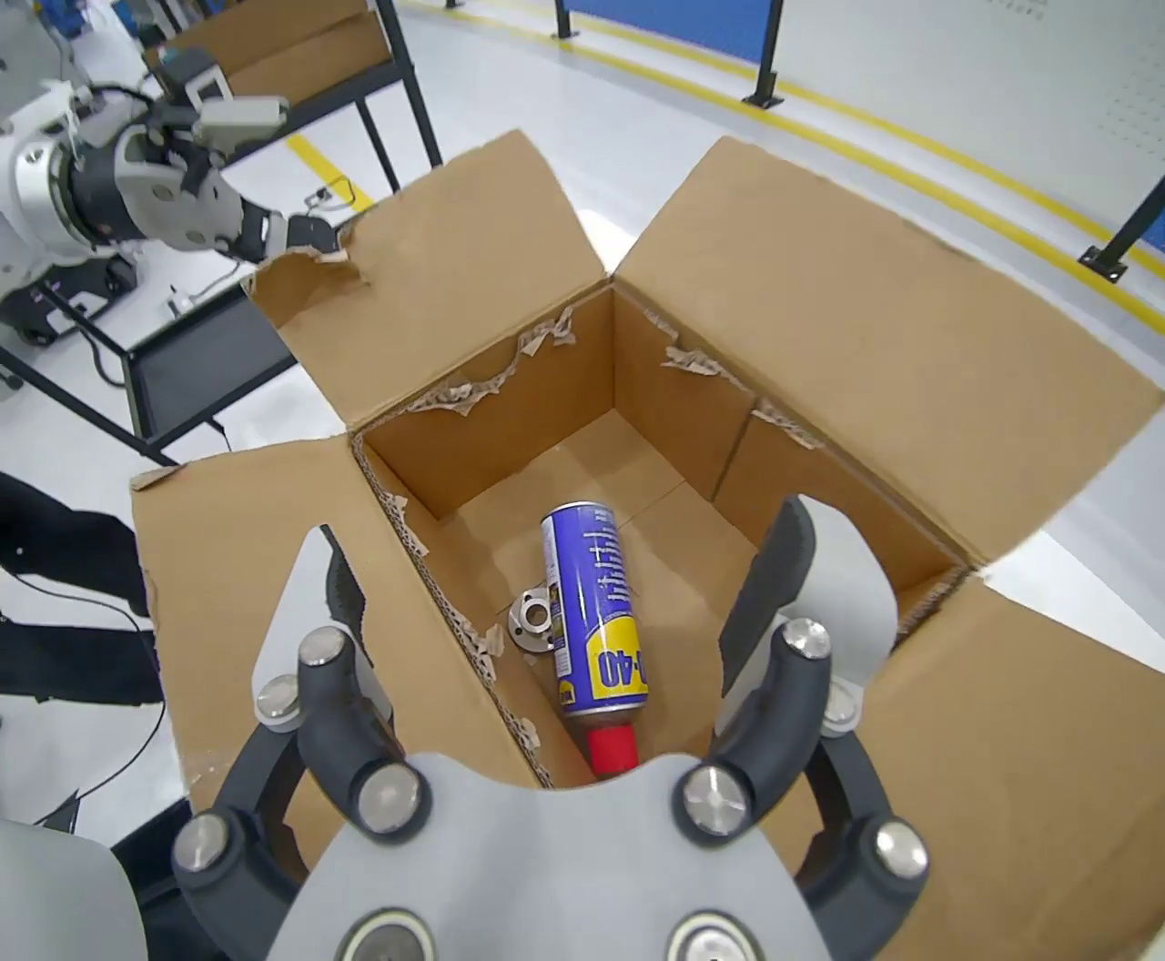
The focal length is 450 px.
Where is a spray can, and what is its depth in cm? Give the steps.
Position in the image: (592, 622)
Edge pixels: (553, 646), (637, 630)
Apparent size = √((637 − 553)² + (646 − 630)²) = 86 px
Actual size ≈ 6.3 cm
Distance from the camera = focal length × actual size ÷ apparent size = 450 × 6.3 ÷ 86 = 33.0 cm
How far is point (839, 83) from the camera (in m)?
1.71
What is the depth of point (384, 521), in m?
0.26
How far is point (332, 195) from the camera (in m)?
1.65
